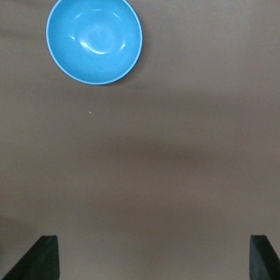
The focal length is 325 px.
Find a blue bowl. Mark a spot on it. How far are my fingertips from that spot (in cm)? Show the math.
Where the fingertips would meet: pixel (155, 242), depth ≈ 16.4 cm
Blue bowl: pixel (93, 35), depth ≈ 49.1 cm
Ahead = object depth − fingertip depth = 49.1 − 16.4 = 32.7 cm
Right of the fingertips ≈ -11.4 cm
Down from the fingertips ≈ -19.1 cm
Total distance = √(ahead² + right² + down²) = √(32.7² + (-11.4)² + (-19.1)²) = 39.5 cm
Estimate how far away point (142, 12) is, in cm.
49.6
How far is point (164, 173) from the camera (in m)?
0.566
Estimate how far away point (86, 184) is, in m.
0.567
